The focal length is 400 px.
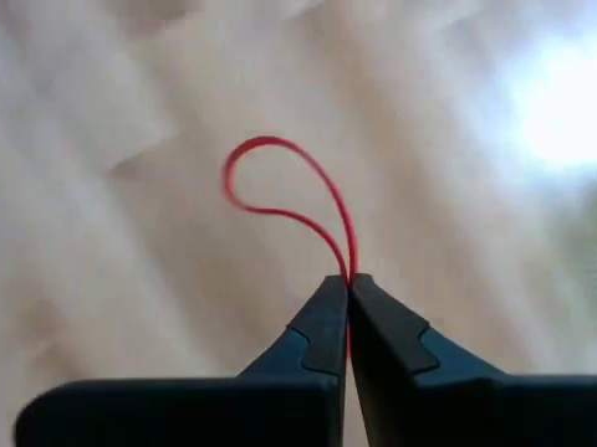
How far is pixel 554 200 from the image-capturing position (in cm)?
26.0

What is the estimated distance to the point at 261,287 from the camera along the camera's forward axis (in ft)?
0.669

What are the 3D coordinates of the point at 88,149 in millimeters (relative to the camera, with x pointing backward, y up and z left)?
(-186, 34, 95)

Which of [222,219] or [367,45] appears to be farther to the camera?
[367,45]

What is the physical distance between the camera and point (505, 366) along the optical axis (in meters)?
0.241

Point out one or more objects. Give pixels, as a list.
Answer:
- red rubber band (286, 200)

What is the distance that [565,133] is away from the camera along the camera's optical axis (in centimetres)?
26.7

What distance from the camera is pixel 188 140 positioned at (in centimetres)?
19.9

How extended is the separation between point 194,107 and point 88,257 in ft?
0.283

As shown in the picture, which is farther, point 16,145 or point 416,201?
point 416,201

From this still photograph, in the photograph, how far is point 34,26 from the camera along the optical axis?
0.183 m

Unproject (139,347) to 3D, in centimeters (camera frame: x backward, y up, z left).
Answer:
(-18.7, -5.7, 7.3)

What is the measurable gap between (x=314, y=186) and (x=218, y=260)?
0.063 meters

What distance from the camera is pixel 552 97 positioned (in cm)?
26.6

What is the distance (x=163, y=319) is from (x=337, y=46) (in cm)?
17.1

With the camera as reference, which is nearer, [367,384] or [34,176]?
[367,384]

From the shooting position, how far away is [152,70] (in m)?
0.196

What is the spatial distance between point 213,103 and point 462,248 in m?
0.163
